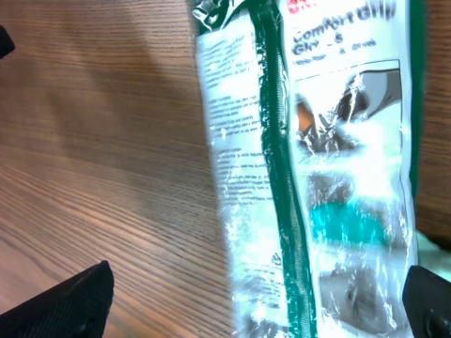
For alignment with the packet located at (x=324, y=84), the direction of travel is right.
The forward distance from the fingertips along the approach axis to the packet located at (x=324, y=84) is 9.0 cm.
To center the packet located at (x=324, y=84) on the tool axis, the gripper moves 3.4 cm to the right and 4.5 cm up.
